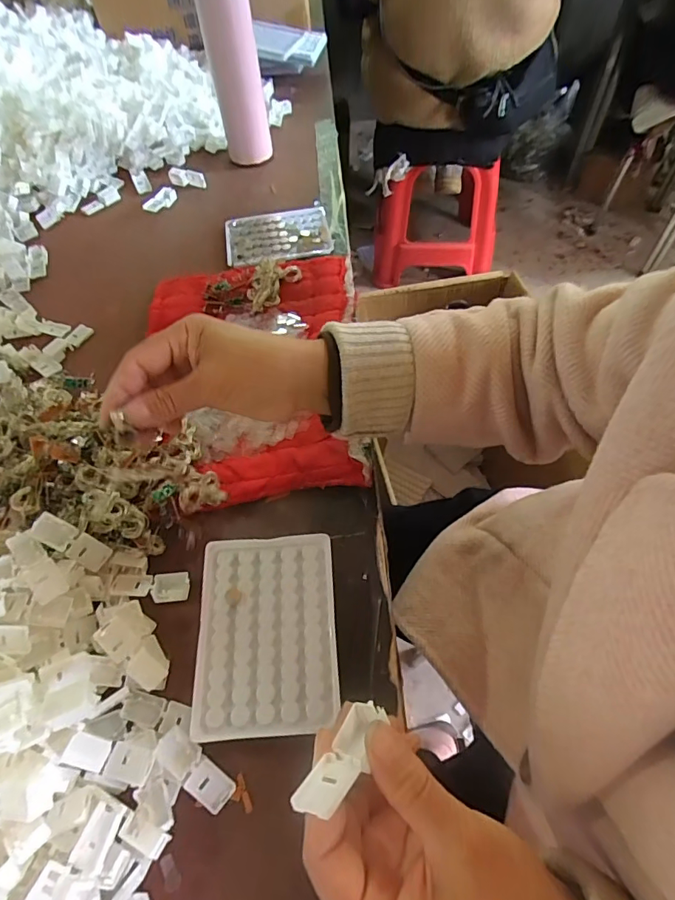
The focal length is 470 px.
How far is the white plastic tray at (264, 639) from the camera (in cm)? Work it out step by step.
Opposite edges: (264, 539), (264, 738)
Real size ~ 14.2 cm
Apparent size = 738 - 539 = 199 px
Distance = focal length * real size / apparent size = 470 * 14.2 / 199 = 33.5 cm
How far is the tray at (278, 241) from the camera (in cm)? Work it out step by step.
Opposite edges: (225, 245), (329, 229)
Real size ~ 13.2 cm
Apparent size = sqrt((329 - 225)**2 + (245 - 229)**2) = 105 px
Distance = focal length * real size / apparent size = 470 * 13.2 / 105 = 59.1 cm
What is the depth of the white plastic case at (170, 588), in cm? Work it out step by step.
Opposite edges: (150, 589), (190, 589)
Real size ~ 3.1 cm
Apparent size = 190 - 150 = 40 px
Distance = focal length * real size / apparent size = 470 * 3.1 / 40 = 36.4 cm
